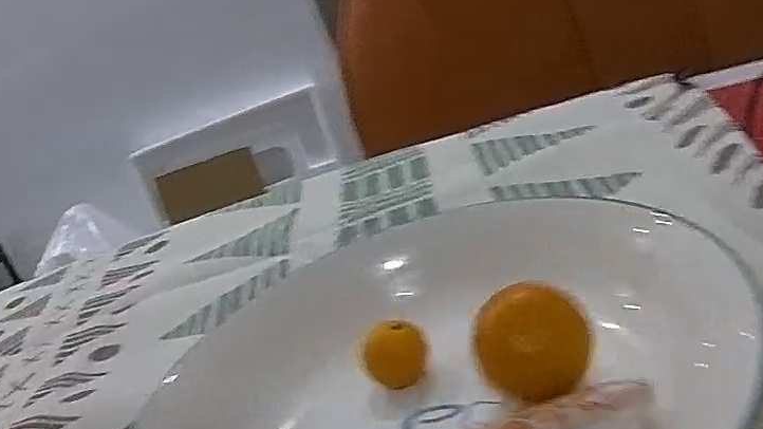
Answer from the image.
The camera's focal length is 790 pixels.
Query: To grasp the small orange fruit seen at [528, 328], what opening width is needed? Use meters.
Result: ~0.040 m
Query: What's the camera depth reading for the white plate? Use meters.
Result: ~0.300 m
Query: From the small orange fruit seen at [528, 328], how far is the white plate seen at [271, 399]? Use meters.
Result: ~0.107 m
